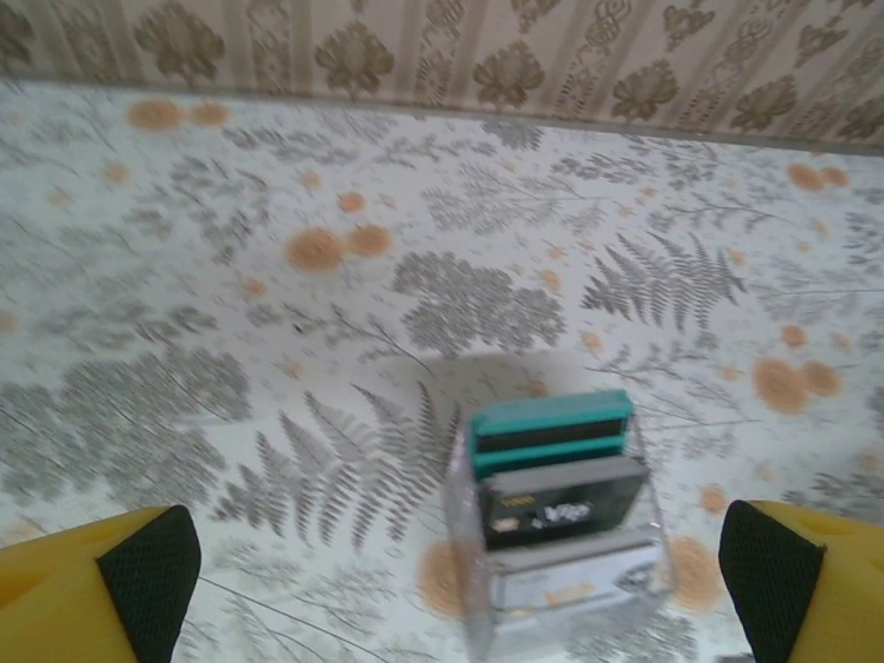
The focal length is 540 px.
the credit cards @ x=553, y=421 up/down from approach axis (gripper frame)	9.4 centimetres down
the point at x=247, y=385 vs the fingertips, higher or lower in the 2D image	higher
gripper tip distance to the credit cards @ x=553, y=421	19.6 centimetres
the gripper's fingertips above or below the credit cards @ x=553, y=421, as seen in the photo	below
